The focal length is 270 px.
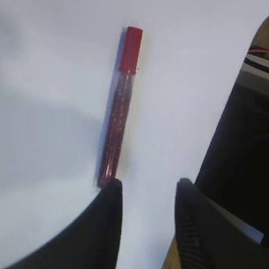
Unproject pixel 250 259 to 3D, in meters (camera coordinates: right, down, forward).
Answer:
(0.027, 0.029, 0.064)

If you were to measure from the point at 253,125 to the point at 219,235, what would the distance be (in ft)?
1.537

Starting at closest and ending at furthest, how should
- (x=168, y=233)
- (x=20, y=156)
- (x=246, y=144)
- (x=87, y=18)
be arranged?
(x=87, y=18)
(x=20, y=156)
(x=168, y=233)
(x=246, y=144)

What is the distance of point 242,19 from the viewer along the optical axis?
8.27 inches

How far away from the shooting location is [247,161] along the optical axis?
0.478 meters

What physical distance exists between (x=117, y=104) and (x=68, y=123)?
0.042m

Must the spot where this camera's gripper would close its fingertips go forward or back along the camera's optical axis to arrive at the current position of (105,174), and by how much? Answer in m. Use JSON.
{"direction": "forward", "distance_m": 0.098}

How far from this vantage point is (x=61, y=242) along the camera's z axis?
0.243 feet

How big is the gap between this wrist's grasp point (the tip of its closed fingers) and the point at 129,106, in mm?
105

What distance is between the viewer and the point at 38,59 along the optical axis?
0.652ft

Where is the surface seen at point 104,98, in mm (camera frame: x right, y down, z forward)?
(-23, -28, 213)

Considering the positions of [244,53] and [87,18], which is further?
[244,53]

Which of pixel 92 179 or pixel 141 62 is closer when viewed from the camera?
pixel 141 62

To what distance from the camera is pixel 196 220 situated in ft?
0.276

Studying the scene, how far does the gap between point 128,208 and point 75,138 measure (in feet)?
0.254

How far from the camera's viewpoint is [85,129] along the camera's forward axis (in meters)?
0.218

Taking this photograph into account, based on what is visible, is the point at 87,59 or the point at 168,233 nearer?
the point at 87,59

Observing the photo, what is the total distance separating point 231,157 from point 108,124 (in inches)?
13.37

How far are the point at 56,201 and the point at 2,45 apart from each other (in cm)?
12.6

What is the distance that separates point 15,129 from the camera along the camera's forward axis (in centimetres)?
21.1

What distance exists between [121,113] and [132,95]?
0.019m

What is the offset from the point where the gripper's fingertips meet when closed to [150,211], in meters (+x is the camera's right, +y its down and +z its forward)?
(0.008, 0.040, 0.126)

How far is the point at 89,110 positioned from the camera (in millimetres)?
214

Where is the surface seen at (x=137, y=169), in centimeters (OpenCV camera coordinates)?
(0.3, 2.9, 23.4)

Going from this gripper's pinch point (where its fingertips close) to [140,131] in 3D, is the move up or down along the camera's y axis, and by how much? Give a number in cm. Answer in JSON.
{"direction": "up", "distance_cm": 3.0}

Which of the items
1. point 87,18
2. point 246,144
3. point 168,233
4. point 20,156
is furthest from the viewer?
point 246,144

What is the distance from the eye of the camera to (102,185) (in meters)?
0.224
